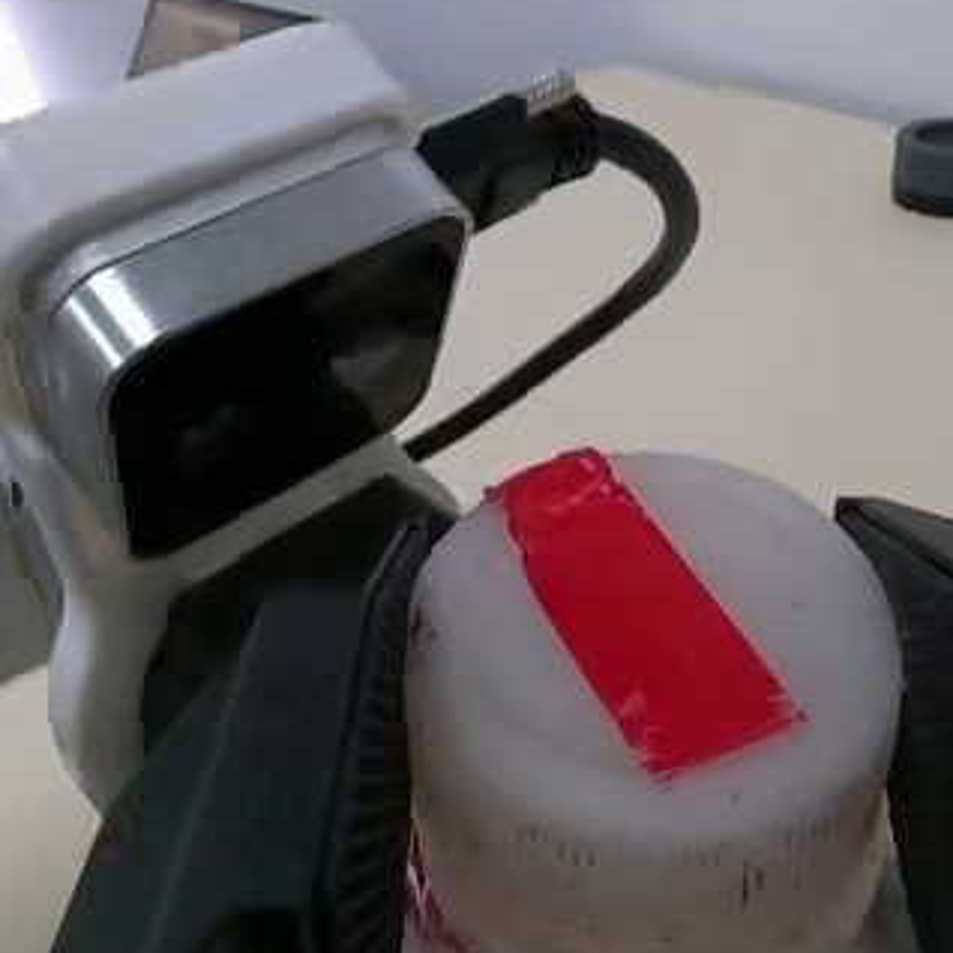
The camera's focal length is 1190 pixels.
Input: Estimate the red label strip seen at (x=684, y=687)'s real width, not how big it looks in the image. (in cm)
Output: It measures about 1.1 cm.
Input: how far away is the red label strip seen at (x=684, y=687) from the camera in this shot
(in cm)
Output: Somewhere near 8.1 cm.
